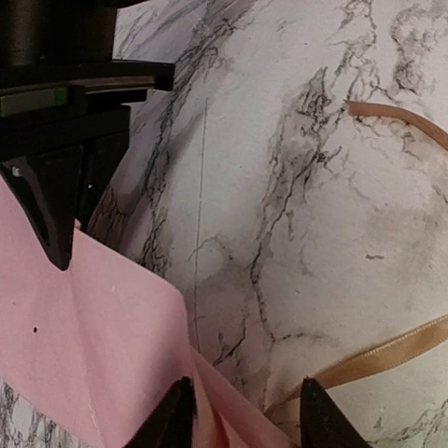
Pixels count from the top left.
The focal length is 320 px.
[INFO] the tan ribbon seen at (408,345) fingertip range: 7 cm
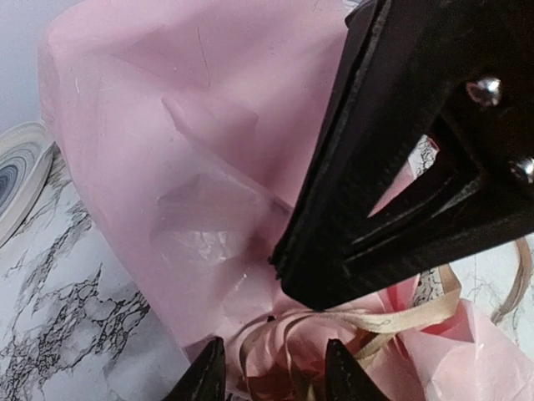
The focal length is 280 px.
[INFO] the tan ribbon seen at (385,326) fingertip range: 4 cm
